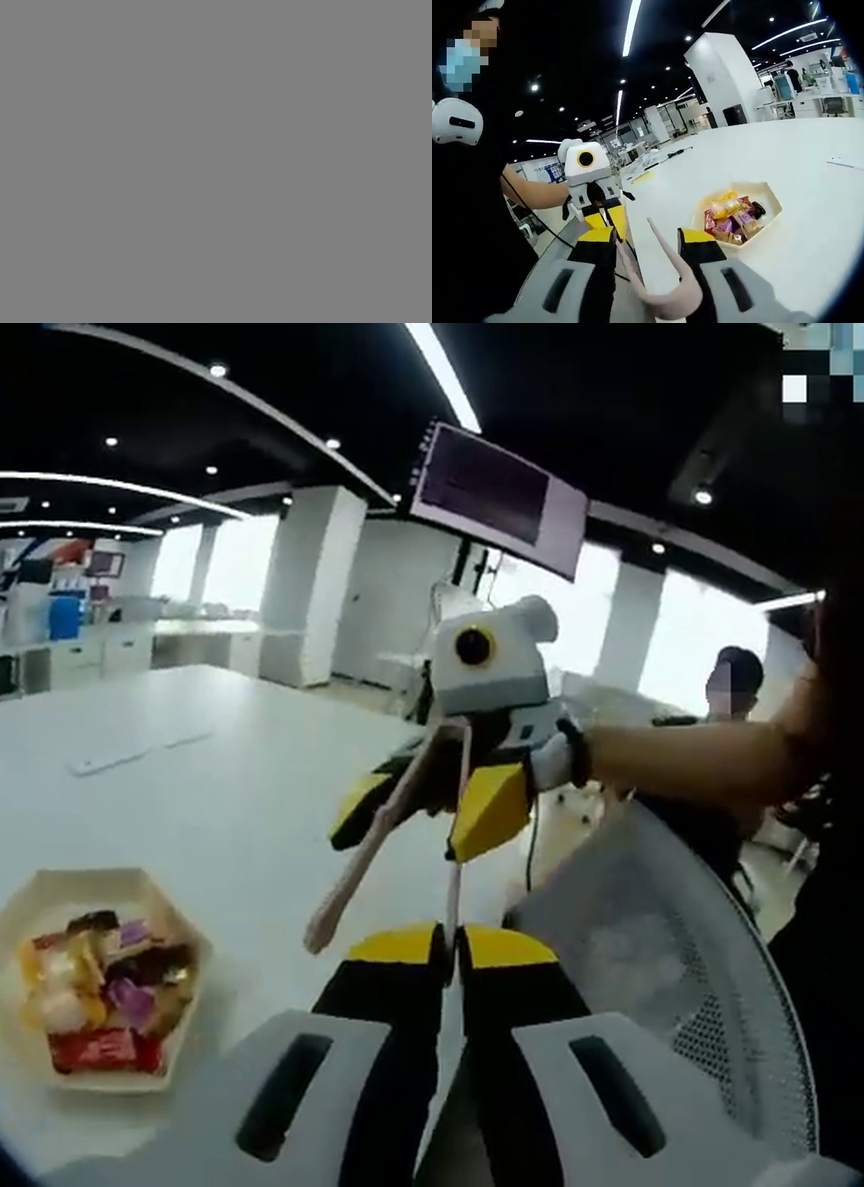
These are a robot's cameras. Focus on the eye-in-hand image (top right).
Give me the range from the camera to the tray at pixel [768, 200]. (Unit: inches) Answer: 9.5 inches
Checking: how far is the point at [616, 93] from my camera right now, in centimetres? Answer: 430.4 centimetres
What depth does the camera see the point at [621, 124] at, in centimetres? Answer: 611.4 centimetres
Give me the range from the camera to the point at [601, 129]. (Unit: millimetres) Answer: 6030 millimetres
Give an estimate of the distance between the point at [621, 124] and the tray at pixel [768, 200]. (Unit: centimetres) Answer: 627.0 centimetres
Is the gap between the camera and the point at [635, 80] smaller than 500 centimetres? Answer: Yes
